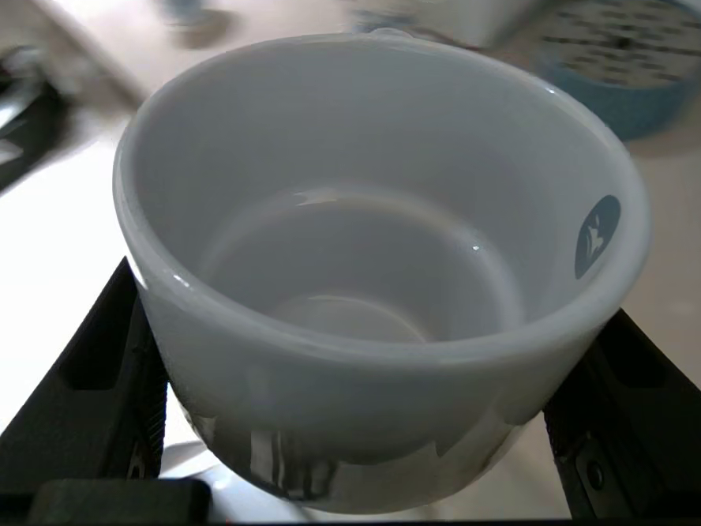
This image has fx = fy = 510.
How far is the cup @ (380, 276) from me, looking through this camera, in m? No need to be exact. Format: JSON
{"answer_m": 0.14}
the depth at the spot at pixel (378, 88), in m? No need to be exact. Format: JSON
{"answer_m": 0.12}
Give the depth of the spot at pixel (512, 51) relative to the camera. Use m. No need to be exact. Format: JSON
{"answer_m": 0.50}
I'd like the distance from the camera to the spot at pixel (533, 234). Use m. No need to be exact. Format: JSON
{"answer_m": 0.11}
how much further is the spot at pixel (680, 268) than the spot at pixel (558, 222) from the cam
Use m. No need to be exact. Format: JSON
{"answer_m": 0.26}
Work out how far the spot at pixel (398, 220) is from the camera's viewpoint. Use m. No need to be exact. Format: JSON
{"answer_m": 0.13}
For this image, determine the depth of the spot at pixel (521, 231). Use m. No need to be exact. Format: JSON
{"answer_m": 0.12}
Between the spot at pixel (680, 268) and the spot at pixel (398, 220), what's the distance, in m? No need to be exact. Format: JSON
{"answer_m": 0.30}
